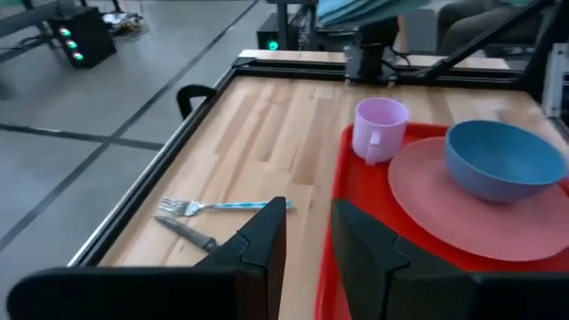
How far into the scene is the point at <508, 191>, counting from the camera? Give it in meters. 0.377 m
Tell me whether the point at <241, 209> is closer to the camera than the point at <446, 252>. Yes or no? no
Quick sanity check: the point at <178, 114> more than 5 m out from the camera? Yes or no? no
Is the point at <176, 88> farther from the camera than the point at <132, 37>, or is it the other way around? the point at <132, 37>
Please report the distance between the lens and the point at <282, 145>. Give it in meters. 0.574 m
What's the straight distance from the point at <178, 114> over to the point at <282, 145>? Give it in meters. 1.917 m
